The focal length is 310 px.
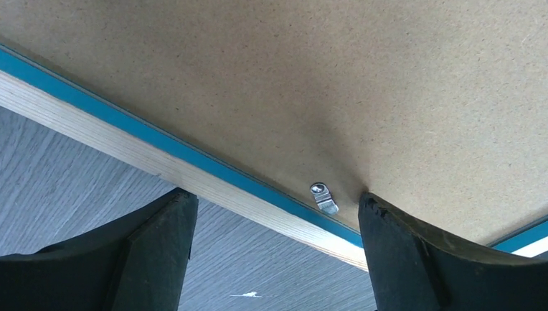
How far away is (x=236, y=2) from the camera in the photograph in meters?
0.096

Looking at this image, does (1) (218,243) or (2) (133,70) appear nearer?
(2) (133,70)

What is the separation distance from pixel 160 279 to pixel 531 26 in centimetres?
14.8

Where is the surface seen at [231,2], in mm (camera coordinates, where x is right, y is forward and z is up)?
(-13, 96, 47)

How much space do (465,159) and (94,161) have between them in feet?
0.552

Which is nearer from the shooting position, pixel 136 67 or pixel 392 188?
pixel 136 67

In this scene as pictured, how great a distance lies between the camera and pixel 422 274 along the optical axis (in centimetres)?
8.2

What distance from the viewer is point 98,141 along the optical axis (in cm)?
11.3

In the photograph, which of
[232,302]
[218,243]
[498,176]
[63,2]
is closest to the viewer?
[63,2]

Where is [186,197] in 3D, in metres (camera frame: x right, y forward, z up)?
(-0.038, 0.135, -0.018)

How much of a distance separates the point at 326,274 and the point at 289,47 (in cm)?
16.9

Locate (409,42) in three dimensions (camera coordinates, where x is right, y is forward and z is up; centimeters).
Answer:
(4.5, 10.1, 3.7)

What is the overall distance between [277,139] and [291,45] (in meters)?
0.039

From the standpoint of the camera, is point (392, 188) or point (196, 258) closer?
point (392, 188)

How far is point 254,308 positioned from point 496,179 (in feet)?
0.650

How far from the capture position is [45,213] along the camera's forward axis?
0.555 feet

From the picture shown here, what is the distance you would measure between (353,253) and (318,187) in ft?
0.157

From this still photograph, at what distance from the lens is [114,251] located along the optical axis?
0.078m

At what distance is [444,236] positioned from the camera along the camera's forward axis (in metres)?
0.088

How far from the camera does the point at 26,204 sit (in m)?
0.164

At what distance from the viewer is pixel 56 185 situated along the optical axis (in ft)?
0.509

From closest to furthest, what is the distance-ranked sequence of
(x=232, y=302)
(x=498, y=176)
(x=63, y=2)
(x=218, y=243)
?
(x=63, y=2) < (x=498, y=176) < (x=218, y=243) < (x=232, y=302)

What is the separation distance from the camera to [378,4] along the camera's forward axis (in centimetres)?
9.4
